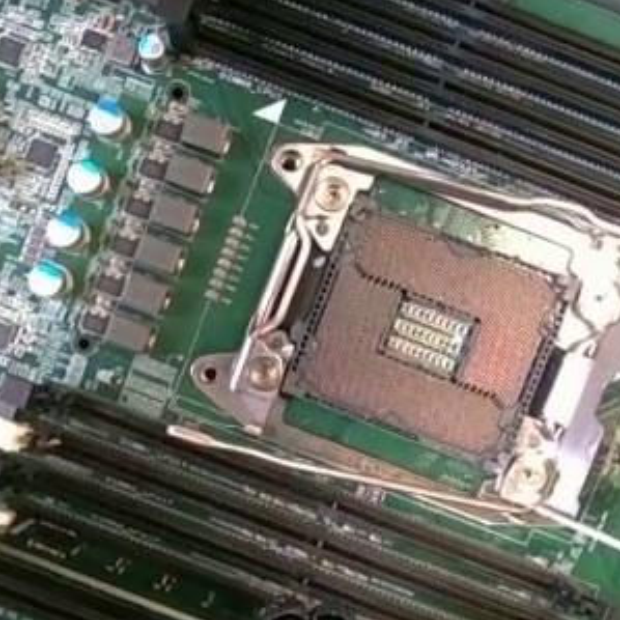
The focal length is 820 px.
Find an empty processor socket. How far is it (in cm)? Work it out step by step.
Pixel: (428, 334)
Edges: (316, 296), (542, 374)
Apparent span = sqrt((542 - 316)^2 + (374 - 296)^2) = 239 px
Actual span: about 5.8 cm
Depth = focal length * actual span / apparent span = 820 * 5.8 / 239 = 19.9 cm
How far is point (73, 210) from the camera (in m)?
0.202
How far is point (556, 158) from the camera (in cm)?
19.7
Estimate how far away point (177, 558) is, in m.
0.203
